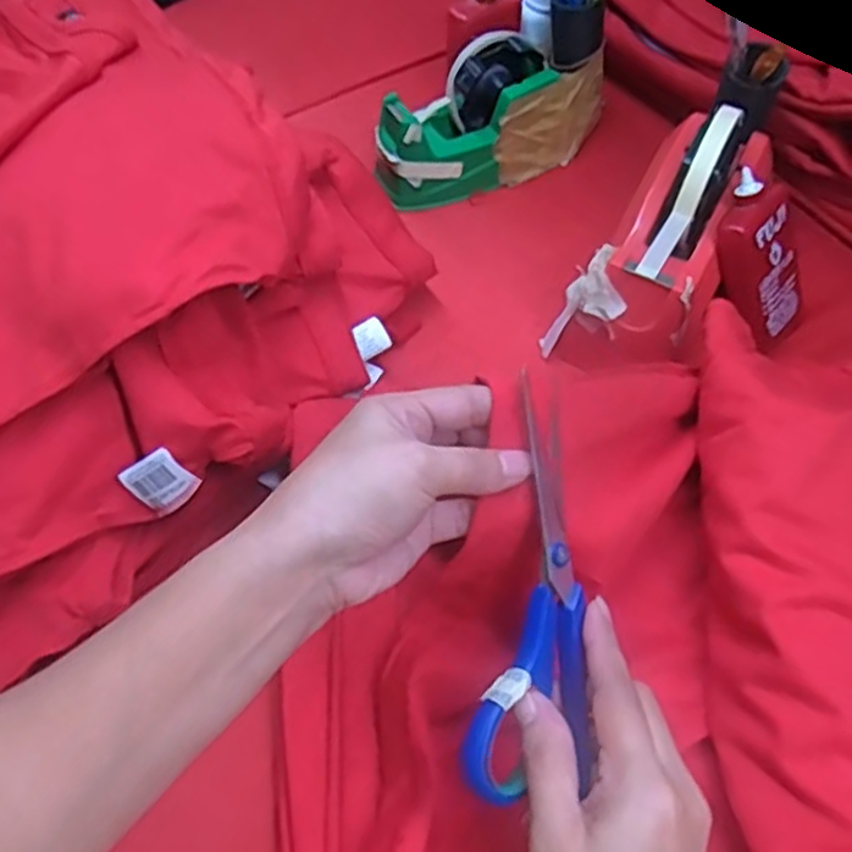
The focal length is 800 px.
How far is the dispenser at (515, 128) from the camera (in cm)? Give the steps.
Edge pixels: (376, 146), (602, 79)
Actual span ≈ 18.1 cm
Span in the image = √((602 − 376)² + (146 − 79)²) = 236 px
Depth = focal length × actual span / span in the image = 800 × 18.1 / 236 = 61.4 cm
